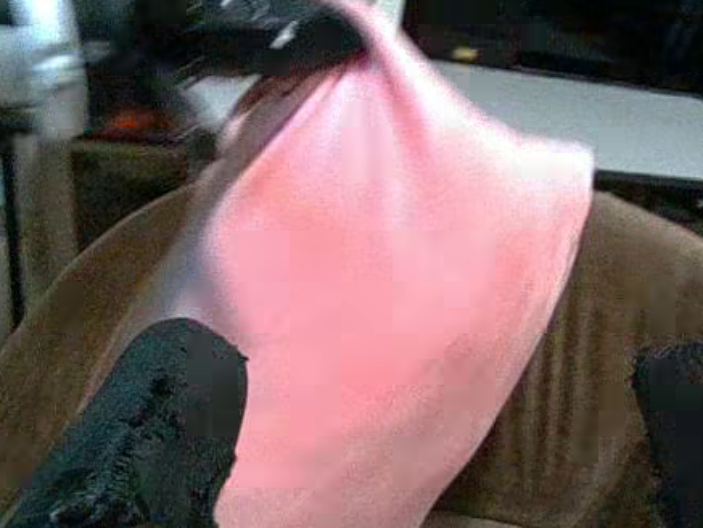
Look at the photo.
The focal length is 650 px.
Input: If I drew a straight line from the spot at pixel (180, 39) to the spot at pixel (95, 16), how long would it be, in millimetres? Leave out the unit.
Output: 29
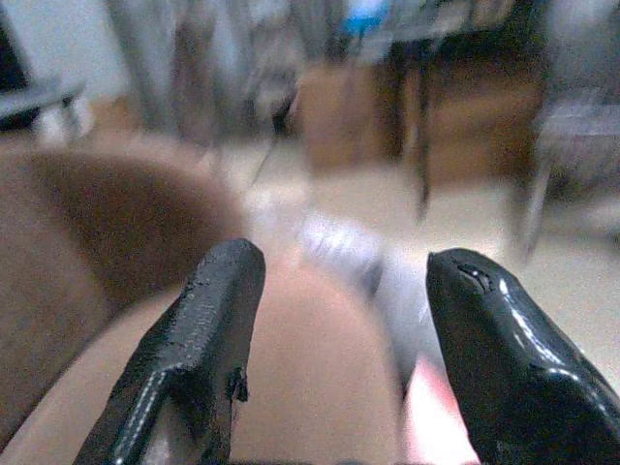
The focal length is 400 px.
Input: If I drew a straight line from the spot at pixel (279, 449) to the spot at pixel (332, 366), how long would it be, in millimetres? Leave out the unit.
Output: 144
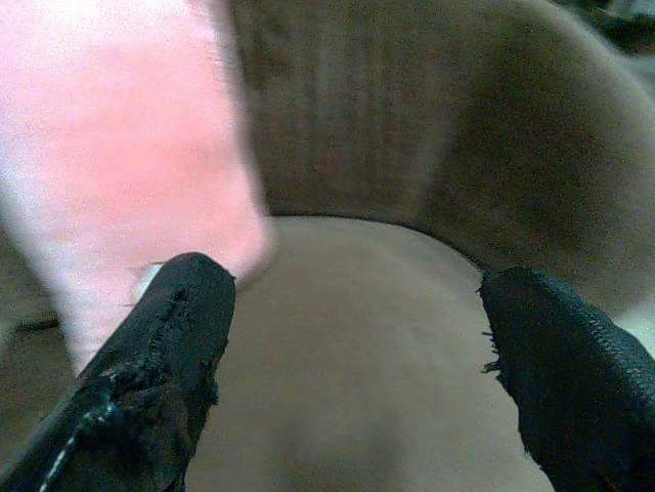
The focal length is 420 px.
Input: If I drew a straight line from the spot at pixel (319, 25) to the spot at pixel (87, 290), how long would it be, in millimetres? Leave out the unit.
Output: 417
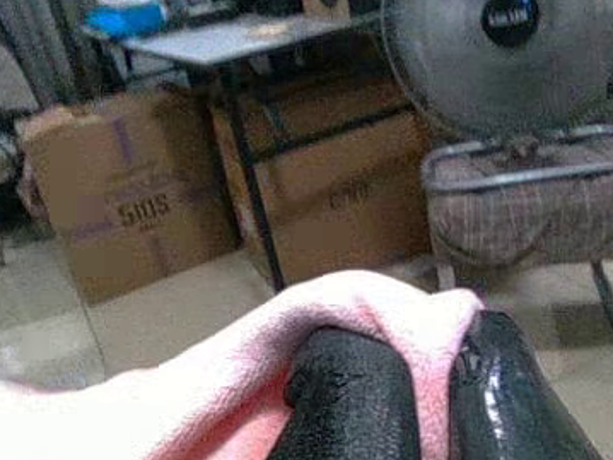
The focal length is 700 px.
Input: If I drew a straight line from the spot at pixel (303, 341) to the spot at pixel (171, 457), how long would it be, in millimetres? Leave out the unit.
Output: 33
